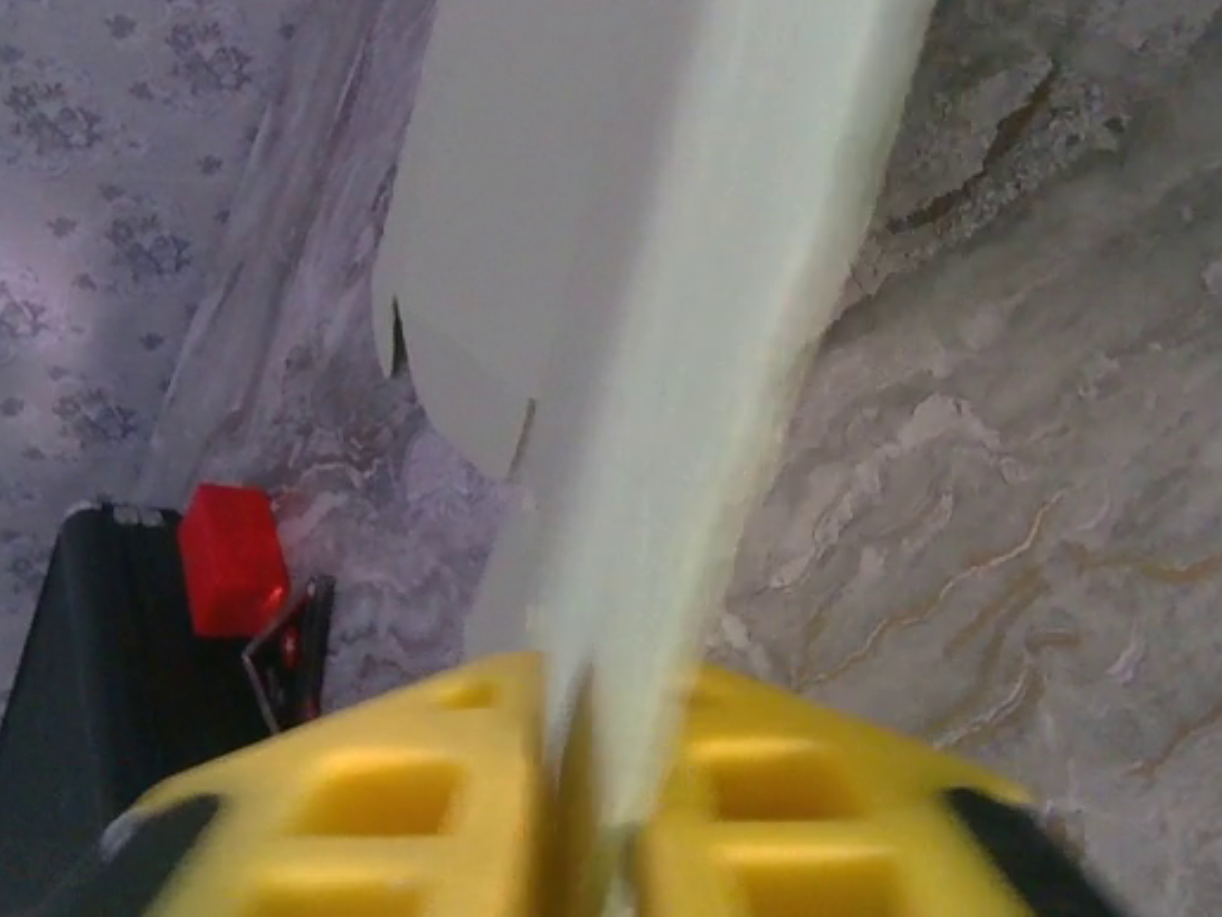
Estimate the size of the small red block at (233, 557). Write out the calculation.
Real size ≈ 6.5 cm
Opposite edges: (221, 486), (246, 635)
Size in pixels = √((246 − 221)² + (635 − 486)²) = 151 px
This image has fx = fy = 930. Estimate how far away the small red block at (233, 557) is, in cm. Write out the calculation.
Distance from the camera = focal length × real size / size in pixels = 930 × 6.5 / 151 = 40.0 cm
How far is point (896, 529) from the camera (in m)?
0.17
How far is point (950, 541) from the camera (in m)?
0.16
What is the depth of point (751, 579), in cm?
19.2
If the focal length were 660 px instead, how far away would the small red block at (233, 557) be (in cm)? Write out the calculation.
Distance from the camera = focal length × real size / size in pixels = 660 × 6.5 / 151 = 28.4 cm
